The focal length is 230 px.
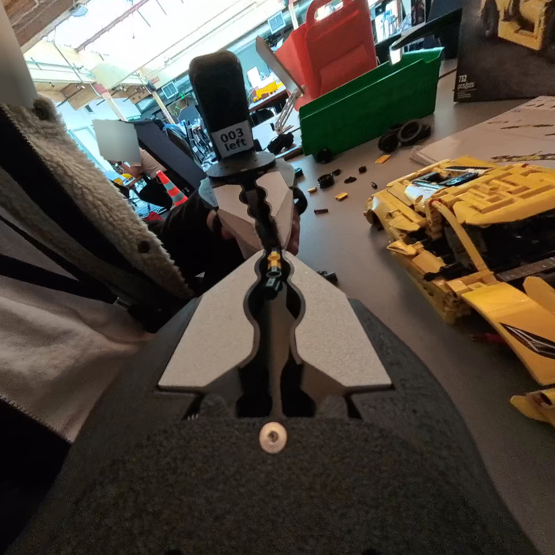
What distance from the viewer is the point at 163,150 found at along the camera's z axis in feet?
3.495

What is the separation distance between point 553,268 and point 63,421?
14.06 inches

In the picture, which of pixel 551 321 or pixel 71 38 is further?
pixel 71 38

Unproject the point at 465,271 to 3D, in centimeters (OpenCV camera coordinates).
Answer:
(13.1, -0.4, 16.2)

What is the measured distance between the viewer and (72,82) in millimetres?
4648

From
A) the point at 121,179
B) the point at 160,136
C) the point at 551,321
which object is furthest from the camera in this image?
the point at 121,179

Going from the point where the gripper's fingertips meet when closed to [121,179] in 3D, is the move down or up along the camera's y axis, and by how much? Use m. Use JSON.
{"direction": "up", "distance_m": 1.300}

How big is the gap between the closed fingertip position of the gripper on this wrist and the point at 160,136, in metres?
1.351

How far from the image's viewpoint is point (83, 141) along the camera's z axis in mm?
4985

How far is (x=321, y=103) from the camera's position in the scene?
0.655 meters

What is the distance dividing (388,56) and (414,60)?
31.78 inches

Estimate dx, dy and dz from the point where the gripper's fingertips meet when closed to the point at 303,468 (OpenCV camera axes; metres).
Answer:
(0.006, 0.052, -0.107)

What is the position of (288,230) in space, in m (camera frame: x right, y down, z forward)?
(0.008, -0.034, 0.167)

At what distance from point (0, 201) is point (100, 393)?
0.608 feet

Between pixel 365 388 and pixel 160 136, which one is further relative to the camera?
pixel 160 136

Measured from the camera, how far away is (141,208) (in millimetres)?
4025

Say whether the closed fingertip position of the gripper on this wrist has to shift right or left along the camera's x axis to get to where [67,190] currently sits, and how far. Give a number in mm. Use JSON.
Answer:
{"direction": "left", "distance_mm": 202}

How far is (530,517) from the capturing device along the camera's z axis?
0.106m

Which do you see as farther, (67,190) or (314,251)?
(314,251)

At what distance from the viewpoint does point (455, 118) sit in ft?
1.435

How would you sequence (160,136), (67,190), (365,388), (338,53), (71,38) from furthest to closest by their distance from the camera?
1. (71,38)
2. (160,136)
3. (338,53)
4. (67,190)
5. (365,388)

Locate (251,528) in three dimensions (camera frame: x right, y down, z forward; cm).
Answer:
(-0.4, 4.2, 3.8)

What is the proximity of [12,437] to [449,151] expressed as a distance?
21.68 inches

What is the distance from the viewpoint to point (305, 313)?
0.088 metres

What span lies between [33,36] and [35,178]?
5.694 m

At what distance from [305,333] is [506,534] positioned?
0.183 feet

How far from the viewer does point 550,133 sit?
0.936ft
